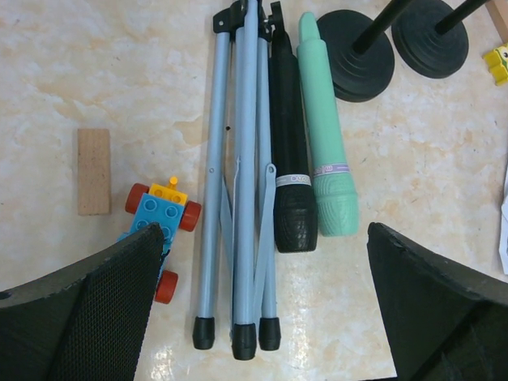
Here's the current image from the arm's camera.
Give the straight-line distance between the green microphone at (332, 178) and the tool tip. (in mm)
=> 203 mm.
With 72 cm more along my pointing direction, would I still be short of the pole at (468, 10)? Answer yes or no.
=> No.
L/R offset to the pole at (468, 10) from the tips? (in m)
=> 0.232 m to the right.
